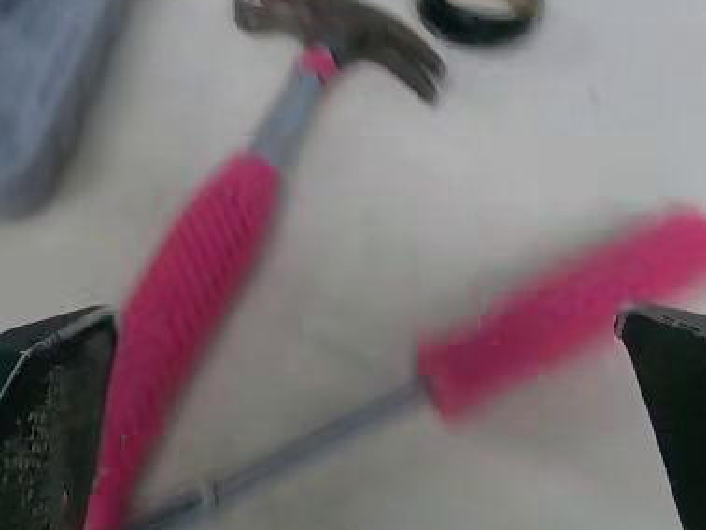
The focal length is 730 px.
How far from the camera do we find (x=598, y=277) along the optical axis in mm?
174

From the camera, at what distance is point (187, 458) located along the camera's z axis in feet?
0.501

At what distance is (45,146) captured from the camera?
19.2 centimetres

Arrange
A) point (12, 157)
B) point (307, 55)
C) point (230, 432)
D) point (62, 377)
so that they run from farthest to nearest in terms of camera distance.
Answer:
point (307, 55) > point (12, 157) > point (230, 432) > point (62, 377)

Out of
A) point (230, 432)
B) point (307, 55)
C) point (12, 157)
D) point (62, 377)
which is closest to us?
point (62, 377)

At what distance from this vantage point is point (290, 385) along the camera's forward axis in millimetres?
166

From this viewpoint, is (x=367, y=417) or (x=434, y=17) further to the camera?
(x=434, y=17)

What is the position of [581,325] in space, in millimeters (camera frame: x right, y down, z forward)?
(50, 13, 164)

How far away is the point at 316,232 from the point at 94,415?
10.9 centimetres

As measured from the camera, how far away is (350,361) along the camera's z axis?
171 mm

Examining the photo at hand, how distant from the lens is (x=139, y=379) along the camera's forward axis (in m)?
0.155

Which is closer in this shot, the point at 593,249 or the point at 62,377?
the point at 62,377

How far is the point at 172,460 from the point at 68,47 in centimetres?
13.4

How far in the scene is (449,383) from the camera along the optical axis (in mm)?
161

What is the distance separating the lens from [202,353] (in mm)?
168

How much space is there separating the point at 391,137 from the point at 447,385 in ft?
0.281

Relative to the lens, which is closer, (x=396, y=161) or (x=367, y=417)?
(x=367, y=417)

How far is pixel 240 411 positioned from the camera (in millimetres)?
160

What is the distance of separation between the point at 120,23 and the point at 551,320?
0.170 metres

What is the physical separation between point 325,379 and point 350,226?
0.046 m

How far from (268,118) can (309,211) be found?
0.037 m

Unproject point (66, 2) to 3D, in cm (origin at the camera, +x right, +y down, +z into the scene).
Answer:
(-9.4, -8.6, 23.3)

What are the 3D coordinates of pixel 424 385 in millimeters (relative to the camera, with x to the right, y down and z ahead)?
(16, 27, 164)
